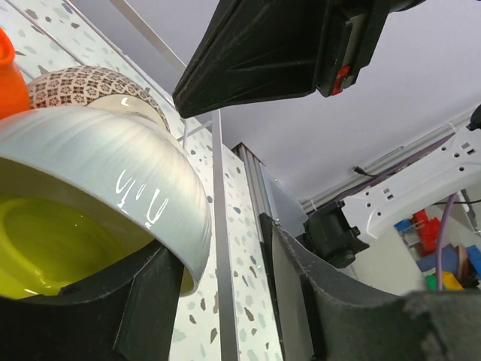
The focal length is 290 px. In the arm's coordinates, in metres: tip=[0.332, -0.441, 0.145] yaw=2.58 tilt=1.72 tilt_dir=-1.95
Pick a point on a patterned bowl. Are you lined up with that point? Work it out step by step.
Patterned bowl: pixel (94, 86)
Going straight down, the gripper lands at: (73, 327)
Error right in the picture ≈ -0.095 m, after correcting for the viewing angle (in raw pixels, the point is right of the landing spot)
Error up in the picture ≈ 0.091 m
Picture right, in the arm's axes = (cos(yaw), sin(yaw)) = (cos(2.58), sin(2.58)) = (-0.846, 0.533)
Picture up, in the arm's axes = (-sin(yaw), cos(yaw)) = (-0.533, -0.846)
Move = error right × picture right + error up × picture up = -0.095 × (-0.846, 0.533) + 0.091 × (-0.533, -0.846) = (0.032, -0.128) m
Goal = tip + move = (0.332, -0.441) + (0.032, -0.128) = (0.364, -0.569) m
Length of the move = √(0.032² + (-0.128)²) = 0.132 m
Lined up (within 0.02 m)? 0.132 ≥ 0.02, so no
